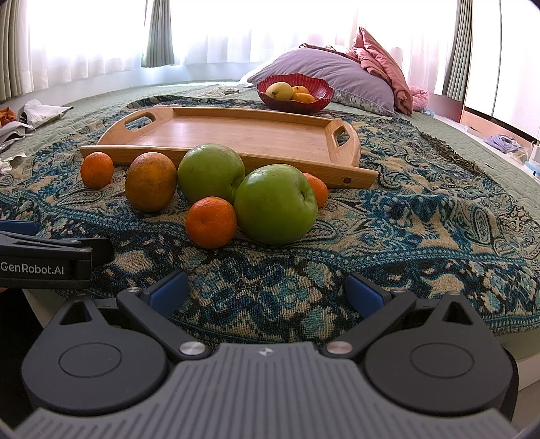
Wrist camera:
Was the camera aimed too far left to have the small orange at (x=97, y=169) centred?

no

Which horizontal direction in the camera image points from the small orange at (x=97, y=169) toward the green apple: right or left?

right

